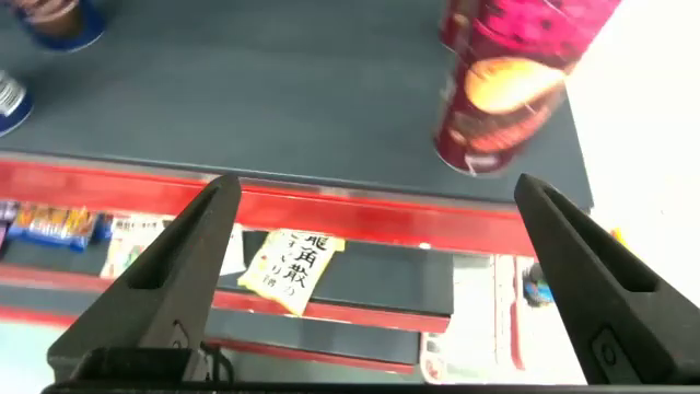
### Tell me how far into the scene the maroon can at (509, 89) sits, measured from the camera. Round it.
~7 inches.

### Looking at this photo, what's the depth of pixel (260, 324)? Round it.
~39 inches.

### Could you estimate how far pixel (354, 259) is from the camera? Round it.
~26 inches.

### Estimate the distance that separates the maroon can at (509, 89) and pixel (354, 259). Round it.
~20 inches.

